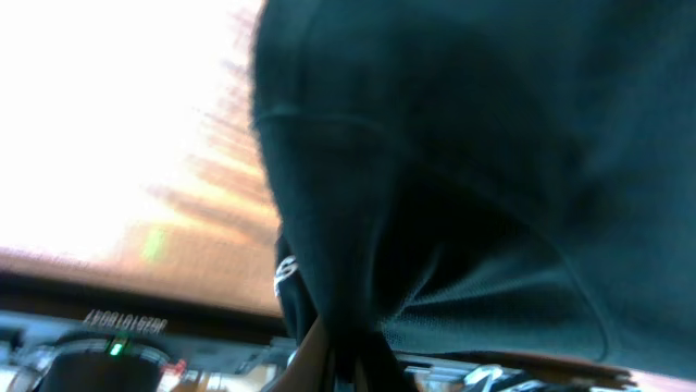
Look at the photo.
1. Please report the distance between the lens and pixel (290, 106). Give it in inches. Just the number.
5.6
2. From where this photo was taken, how far away is pixel (665, 180)? Give it in inches. Just the number.
7.1
3. Pixel (485, 38) and pixel (247, 335): which of them is farther from the lens?
pixel (247, 335)
4. Between pixel (487, 26) and pixel (551, 114), which is further from where the shot was taken?
pixel (551, 114)
